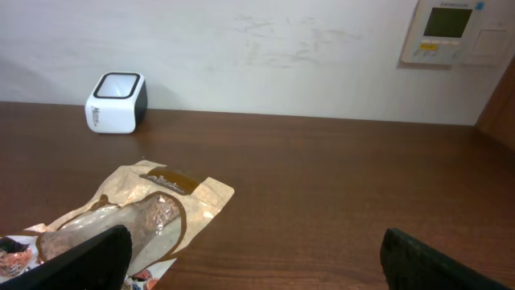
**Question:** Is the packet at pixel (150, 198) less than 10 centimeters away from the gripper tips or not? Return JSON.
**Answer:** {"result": false}

